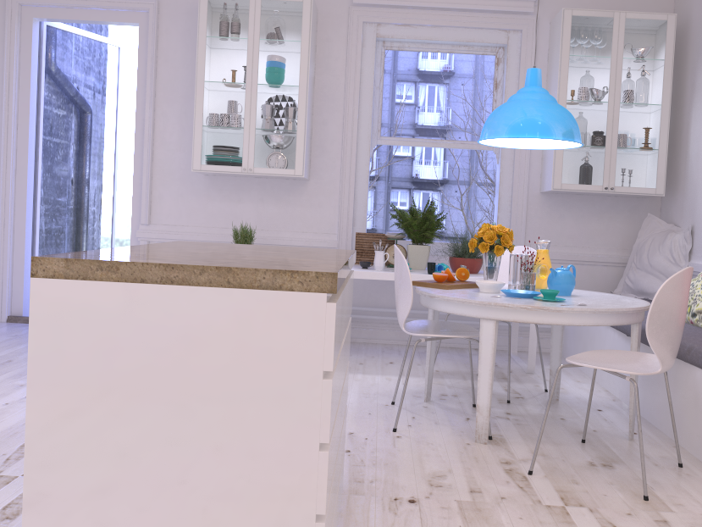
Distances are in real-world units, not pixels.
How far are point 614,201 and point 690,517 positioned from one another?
3596 millimetres

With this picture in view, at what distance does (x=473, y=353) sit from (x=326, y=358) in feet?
13.5

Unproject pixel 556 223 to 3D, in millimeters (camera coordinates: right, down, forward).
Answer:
(1602, -313, 5790)

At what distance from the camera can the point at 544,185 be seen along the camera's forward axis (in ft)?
18.5

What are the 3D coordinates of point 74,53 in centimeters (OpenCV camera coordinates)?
(-234, -178, 642)

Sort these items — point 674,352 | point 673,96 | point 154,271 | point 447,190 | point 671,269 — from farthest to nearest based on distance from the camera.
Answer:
1. point 447,190
2. point 673,96
3. point 671,269
4. point 674,352
5. point 154,271

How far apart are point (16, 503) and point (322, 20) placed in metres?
4.33

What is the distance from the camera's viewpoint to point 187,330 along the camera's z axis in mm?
1616

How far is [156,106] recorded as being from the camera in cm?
586

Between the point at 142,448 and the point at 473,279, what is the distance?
3.44m

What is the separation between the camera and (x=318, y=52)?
228 inches

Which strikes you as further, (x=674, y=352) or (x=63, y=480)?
(x=674, y=352)

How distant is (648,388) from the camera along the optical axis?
3835 millimetres

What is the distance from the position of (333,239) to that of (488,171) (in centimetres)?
382

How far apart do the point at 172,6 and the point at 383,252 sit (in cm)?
262

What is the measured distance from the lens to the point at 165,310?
1616 mm

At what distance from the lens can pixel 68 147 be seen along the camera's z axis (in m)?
6.44

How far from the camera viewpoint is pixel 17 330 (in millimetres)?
5628

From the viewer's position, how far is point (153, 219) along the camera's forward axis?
5.91 metres

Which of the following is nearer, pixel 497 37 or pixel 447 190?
pixel 497 37

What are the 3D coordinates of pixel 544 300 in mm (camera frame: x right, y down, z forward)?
(882, 168, 3407)

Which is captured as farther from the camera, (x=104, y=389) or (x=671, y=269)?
(x=671, y=269)

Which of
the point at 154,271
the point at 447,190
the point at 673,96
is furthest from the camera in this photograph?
the point at 447,190
